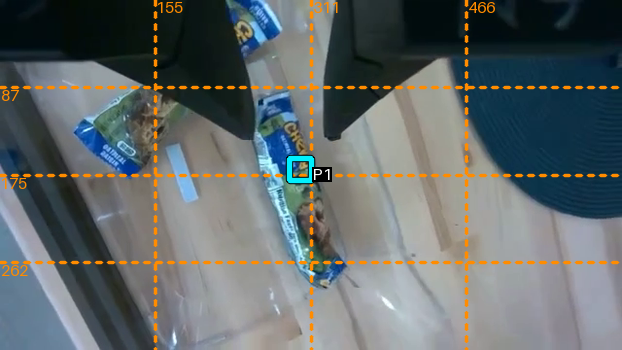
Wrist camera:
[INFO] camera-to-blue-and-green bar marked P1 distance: 0.203 m.
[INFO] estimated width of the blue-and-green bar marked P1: 0.033 m.
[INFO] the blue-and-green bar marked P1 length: 0.139 m.
